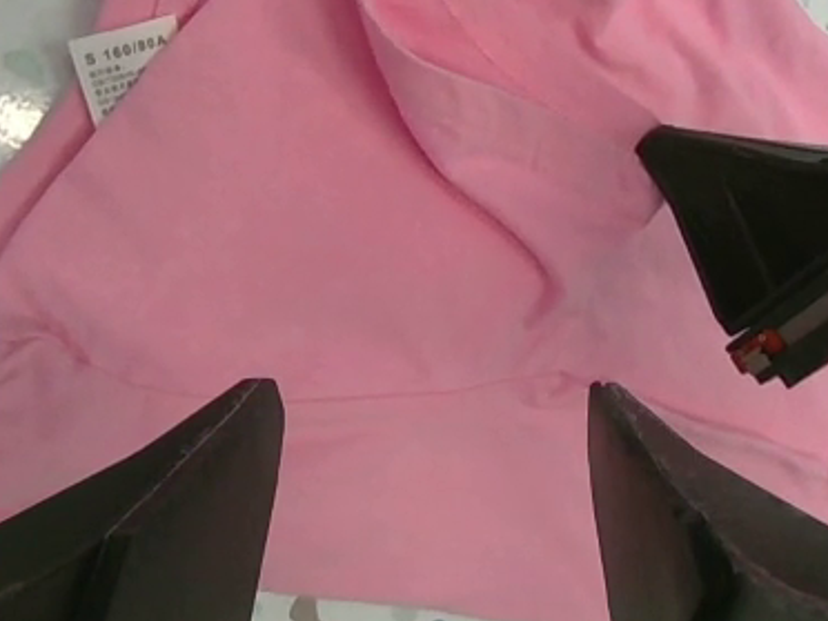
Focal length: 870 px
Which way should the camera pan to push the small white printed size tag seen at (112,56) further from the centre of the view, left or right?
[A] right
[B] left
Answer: [A]
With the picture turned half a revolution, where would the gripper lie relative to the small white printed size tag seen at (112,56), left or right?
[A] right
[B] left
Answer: [B]
